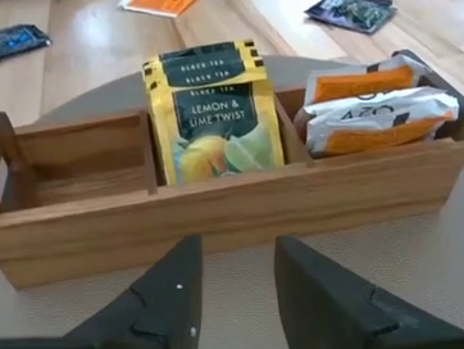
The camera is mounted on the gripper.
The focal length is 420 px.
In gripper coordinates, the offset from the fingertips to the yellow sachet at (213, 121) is 5 mm left, 7 mm up and 127 mm forward.
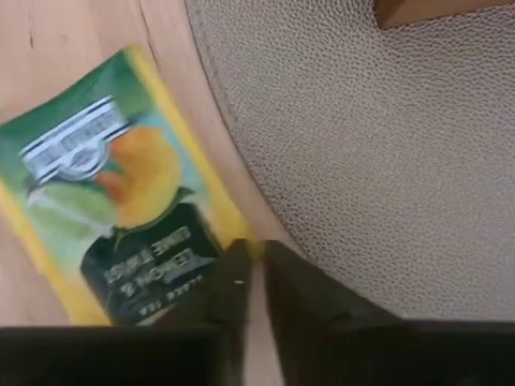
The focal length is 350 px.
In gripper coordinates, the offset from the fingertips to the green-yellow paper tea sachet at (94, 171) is 52 mm left, 24 mm up and 9 mm forward.
